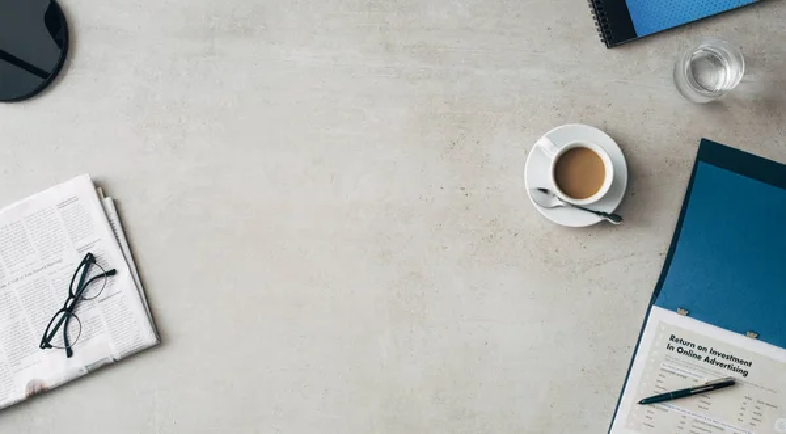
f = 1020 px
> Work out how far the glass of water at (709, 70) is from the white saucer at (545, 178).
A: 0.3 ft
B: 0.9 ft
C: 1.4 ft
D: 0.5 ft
B
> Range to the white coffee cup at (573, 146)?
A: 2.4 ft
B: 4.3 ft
B
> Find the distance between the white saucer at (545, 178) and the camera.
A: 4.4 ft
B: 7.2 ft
A
